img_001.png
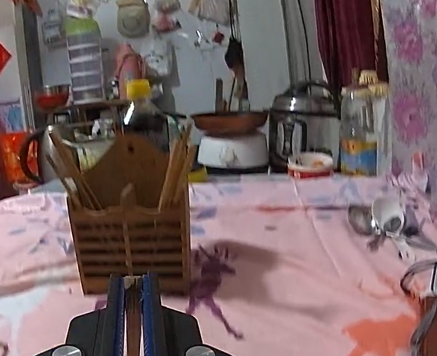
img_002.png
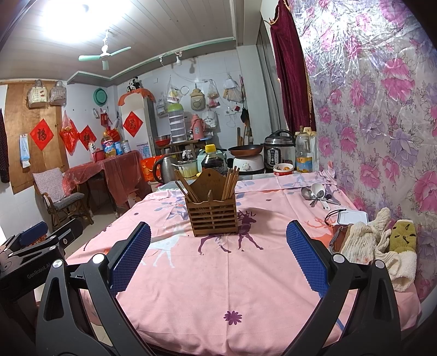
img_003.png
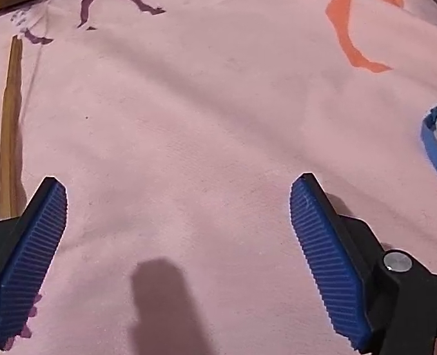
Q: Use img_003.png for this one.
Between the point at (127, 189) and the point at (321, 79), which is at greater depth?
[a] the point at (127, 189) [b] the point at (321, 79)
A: b
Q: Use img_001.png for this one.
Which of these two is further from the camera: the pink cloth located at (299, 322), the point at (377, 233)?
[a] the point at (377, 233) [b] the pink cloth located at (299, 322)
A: a
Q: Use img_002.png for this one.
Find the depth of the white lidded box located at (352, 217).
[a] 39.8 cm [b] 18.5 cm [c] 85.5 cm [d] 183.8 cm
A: a
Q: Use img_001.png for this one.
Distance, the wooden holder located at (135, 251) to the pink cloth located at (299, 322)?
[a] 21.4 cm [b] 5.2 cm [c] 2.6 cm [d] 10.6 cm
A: a
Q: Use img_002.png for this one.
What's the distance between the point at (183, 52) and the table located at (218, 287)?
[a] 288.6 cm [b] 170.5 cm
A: a
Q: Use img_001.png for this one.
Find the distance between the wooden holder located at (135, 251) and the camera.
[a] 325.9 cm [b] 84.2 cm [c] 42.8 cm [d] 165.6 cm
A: c
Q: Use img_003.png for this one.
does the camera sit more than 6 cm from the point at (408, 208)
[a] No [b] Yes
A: b
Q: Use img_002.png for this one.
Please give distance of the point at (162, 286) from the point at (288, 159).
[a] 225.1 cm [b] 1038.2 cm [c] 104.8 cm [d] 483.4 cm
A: c
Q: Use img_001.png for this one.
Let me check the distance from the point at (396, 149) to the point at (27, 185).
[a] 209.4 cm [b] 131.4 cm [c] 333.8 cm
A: a
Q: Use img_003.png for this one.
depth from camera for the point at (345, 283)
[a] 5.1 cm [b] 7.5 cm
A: b
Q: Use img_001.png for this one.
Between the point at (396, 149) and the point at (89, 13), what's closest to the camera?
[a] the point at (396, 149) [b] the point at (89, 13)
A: a
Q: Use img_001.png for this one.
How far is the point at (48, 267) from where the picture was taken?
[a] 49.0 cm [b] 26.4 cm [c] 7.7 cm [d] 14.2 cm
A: a
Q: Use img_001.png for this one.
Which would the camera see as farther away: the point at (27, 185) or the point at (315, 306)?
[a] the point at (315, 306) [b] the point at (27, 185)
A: b
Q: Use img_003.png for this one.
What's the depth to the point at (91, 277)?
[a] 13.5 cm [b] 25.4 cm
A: a
